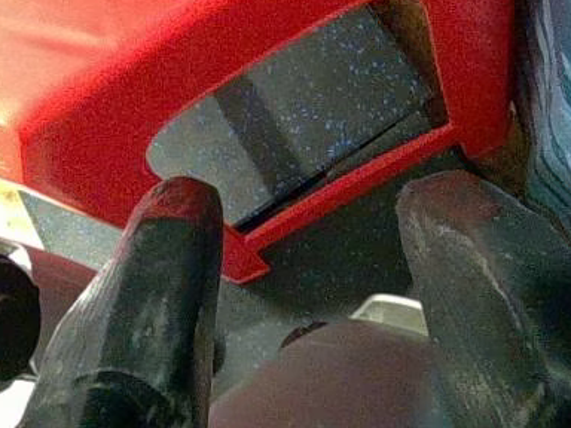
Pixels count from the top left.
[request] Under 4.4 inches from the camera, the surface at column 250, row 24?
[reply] No
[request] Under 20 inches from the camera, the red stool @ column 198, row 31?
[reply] Yes
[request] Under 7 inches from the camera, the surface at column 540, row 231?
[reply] Yes
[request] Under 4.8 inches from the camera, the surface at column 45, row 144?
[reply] No
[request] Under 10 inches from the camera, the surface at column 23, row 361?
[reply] No
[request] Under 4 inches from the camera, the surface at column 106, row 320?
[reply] Yes
